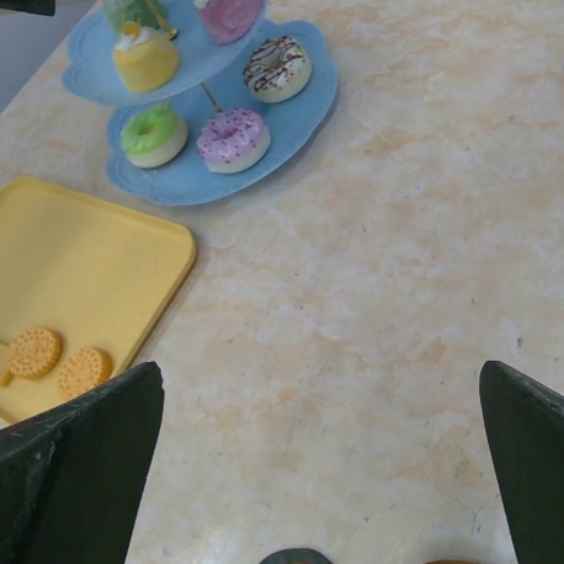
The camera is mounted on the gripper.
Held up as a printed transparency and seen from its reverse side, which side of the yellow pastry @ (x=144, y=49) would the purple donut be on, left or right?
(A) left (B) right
A
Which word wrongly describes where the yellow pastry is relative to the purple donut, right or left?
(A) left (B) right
B
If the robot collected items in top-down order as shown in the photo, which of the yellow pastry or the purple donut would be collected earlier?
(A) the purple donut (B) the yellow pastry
B
